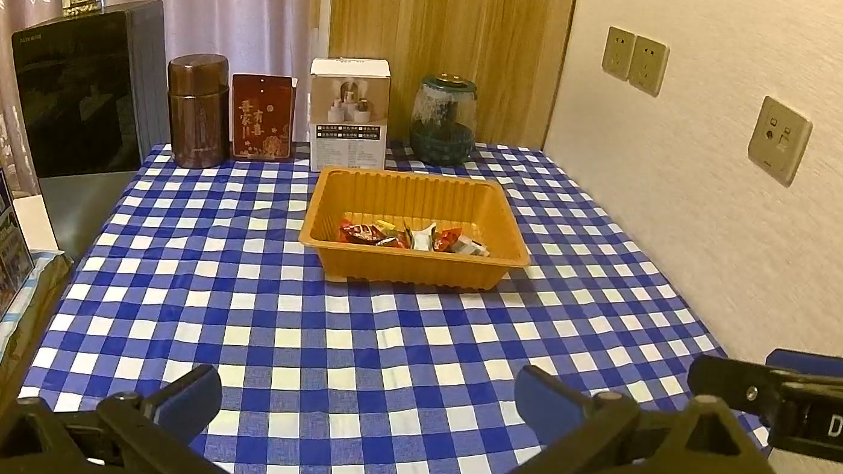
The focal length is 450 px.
**Question:** Suppose a fan blew on the brown canister from the side that faces away from the centre of the picture. Which way would it get pushed, left or right?
**Answer:** Right.

**Question:** Does a leftward nudge carry the brown canister away from the centre or toward the centre of the image?
**Answer:** Away from the centre.

